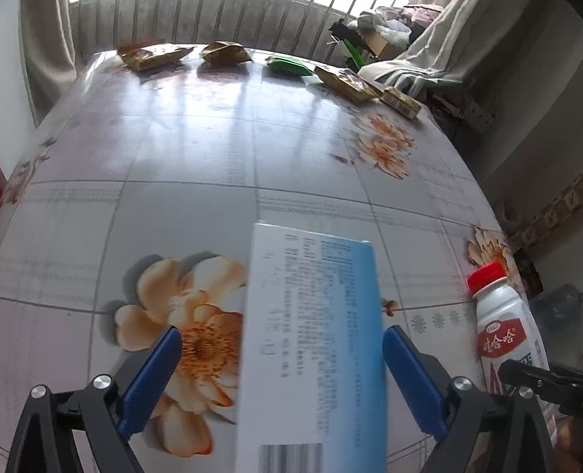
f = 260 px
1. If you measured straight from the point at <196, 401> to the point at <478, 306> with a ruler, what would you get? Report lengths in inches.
9.3in
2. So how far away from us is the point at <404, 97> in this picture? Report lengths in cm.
39.6cm
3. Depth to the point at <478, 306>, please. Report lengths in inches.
7.2in
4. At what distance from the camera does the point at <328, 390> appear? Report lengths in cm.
9.3cm
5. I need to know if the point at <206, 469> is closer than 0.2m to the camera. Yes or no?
yes
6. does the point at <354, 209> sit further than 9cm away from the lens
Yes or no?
yes
